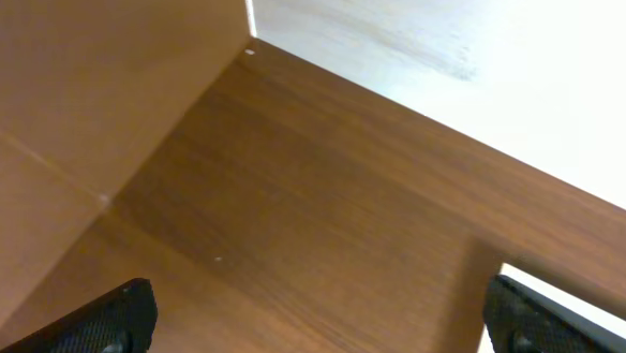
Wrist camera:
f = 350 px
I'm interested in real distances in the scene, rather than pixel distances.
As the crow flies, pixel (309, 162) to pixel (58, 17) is 379 mm.
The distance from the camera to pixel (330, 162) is 603 mm.
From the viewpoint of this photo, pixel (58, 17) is 369 mm away.
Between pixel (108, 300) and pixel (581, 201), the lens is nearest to pixel (108, 300).
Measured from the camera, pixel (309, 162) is 602 mm away.
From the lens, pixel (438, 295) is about 512 mm away.
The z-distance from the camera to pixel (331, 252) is 538 mm.
